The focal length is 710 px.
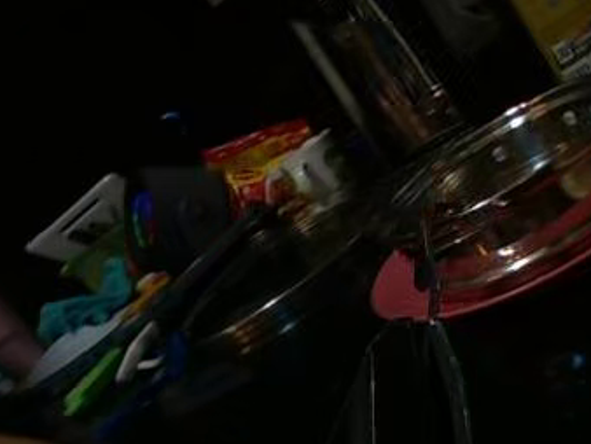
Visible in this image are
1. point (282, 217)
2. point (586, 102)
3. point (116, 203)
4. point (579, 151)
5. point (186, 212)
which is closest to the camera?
point (579, 151)

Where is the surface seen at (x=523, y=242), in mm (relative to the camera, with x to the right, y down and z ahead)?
(105, 9, 319)

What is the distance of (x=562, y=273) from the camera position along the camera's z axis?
298mm

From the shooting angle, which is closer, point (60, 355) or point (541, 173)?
point (541, 173)

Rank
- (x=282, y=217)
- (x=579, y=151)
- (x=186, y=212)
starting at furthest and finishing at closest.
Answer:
(x=186, y=212) > (x=282, y=217) > (x=579, y=151)

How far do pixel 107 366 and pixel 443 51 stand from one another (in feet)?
1.587

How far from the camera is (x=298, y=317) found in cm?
55.5

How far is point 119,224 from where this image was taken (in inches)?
44.29

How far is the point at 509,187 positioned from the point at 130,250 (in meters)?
0.701

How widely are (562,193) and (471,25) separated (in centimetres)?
30.2

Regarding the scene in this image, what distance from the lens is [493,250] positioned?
1.073 ft

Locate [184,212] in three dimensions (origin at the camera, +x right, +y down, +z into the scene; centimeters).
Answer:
(-13.3, -1.1, 87.5)

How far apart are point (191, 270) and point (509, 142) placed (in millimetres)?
468

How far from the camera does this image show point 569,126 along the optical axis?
0.394m

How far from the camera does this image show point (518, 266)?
1.036 ft

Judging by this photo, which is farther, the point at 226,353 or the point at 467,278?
the point at 226,353

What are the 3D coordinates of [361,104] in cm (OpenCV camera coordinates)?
(5.8, -10.3, 61.7)

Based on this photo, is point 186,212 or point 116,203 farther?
point 116,203

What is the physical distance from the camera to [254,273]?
73.4 cm

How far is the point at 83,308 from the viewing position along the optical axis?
1052mm

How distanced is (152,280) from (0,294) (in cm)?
24.4

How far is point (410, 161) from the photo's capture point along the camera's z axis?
1.977ft

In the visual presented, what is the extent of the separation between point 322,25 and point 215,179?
37.2cm
